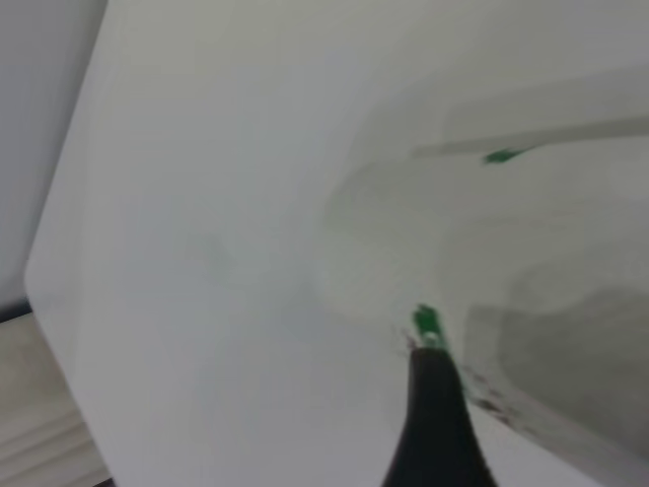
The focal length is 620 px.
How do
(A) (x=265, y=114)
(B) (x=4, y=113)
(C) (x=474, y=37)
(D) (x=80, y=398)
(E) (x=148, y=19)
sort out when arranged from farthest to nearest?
(D) (x=80, y=398) → (B) (x=4, y=113) → (E) (x=148, y=19) → (A) (x=265, y=114) → (C) (x=474, y=37)

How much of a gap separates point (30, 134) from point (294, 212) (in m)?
0.317

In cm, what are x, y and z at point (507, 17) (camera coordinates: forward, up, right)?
(20.0, 7.5, 5.6)

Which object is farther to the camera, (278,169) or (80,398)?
(80,398)

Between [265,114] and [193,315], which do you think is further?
[193,315]

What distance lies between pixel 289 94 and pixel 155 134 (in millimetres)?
123

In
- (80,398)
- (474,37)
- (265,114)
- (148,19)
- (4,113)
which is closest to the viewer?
(474,37)

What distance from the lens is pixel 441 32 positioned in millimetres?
220

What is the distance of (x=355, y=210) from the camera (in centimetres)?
26.8

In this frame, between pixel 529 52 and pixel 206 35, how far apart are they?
175mm

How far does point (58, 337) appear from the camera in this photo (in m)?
0.589

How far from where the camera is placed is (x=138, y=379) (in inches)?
18.78

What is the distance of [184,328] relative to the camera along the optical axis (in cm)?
40.6

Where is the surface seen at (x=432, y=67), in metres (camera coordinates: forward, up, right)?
(0.225, 0.066, 0.036)

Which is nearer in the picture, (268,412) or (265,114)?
(265,114)

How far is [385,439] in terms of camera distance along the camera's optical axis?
0.966ft

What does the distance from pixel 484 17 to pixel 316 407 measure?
208 millimetres

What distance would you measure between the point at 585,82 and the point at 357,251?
0.387 feet

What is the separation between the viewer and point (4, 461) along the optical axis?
26.14 inches

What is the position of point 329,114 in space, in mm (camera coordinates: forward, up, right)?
(267, 59, -1)

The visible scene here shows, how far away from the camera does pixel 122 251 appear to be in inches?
17.44

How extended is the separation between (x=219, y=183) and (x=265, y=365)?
105 mm

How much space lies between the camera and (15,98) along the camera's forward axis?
1.550 feet
